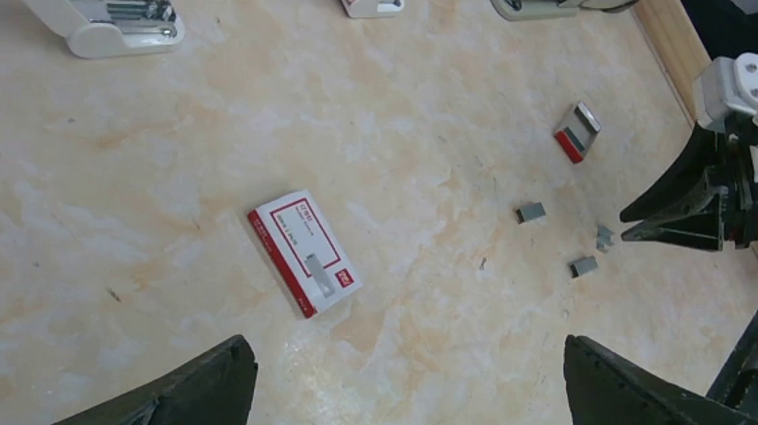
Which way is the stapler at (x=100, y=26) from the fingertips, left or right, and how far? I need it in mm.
Probably 154mm left.

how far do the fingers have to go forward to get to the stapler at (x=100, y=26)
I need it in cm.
Something like 18.0cm.

